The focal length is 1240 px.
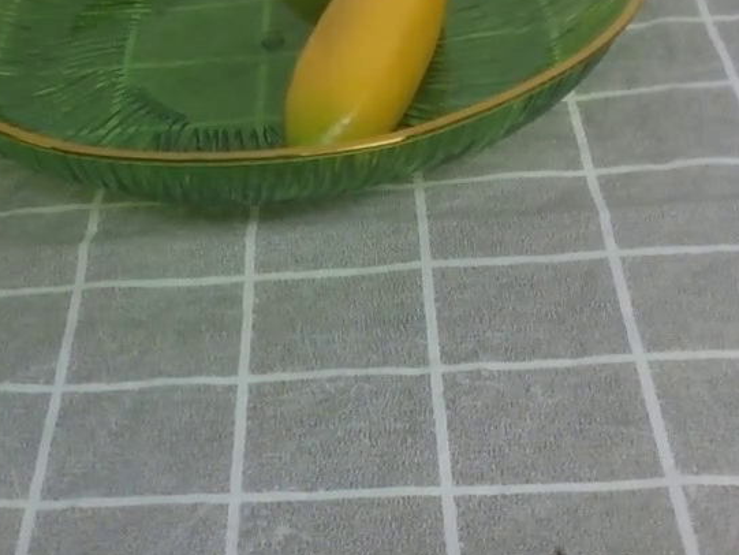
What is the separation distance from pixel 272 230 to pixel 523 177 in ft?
0.245

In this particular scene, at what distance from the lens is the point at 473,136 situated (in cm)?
34.9

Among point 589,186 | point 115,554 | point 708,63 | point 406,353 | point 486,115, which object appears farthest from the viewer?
point 708,63

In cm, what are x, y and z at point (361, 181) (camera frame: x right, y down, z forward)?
(-0.2, -2.7, 34.8)

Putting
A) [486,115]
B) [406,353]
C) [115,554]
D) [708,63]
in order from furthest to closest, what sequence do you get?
[708,63], [486,115], [406,353], [115,554]

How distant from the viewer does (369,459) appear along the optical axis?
0.955ft

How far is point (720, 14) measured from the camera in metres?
0.433

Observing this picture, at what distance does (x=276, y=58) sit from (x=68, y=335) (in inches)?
5.73

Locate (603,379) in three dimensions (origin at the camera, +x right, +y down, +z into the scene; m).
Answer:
(0.056, 0.025, 0.307)

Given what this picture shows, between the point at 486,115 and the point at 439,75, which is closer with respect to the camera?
the point at 486,115

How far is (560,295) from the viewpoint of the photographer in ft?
1.087

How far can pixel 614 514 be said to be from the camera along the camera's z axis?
27.6 cm

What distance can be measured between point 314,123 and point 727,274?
0.385 ft

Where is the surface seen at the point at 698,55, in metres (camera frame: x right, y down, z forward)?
(0.103, -0.069, 0.416)

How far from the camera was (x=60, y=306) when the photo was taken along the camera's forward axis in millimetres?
340

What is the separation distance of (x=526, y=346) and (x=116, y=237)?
0.125 meters

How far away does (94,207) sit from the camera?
14.76 inches

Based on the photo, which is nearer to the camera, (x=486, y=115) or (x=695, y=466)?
(x=695, y=466)

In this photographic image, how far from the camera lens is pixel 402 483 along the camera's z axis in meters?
0.285

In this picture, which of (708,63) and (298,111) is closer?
(298,111)

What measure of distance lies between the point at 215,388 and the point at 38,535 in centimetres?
6.0

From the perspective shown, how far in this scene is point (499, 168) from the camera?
37.6cm
